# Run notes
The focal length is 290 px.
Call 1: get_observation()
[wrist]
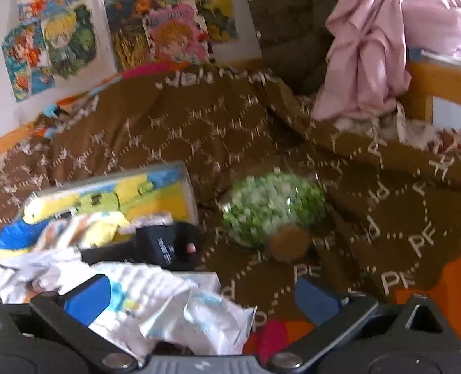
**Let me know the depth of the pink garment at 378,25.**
Roughly 41.5 centimetres from the viewpoint.

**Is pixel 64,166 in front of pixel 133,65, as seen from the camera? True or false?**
True

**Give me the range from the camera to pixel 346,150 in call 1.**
It's roughly 38.9 centimetres from the lens.

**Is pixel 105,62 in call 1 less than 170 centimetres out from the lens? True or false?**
True

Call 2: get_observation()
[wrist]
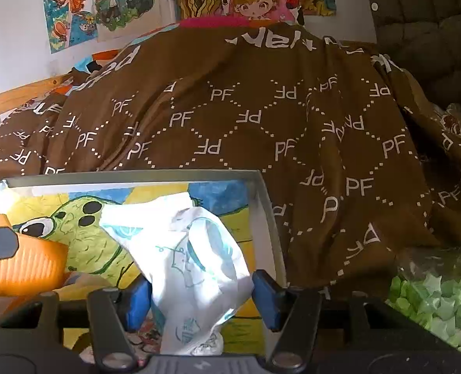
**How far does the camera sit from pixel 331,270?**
19.1 centimetres from the camera.

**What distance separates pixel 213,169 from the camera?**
I'd say 32.1 centimetres.

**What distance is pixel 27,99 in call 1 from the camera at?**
I'd estimate 108.9 centimetres.

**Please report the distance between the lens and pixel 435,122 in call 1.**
It's roughly 41.2 centimetres from the lens.

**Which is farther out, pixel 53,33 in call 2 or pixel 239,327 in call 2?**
Pixel 53,33 in call 2, it's more distant.

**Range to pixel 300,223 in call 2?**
24.7 centimetres or so.

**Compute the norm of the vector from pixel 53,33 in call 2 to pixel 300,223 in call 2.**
Straight line: 120.3 centimetres.

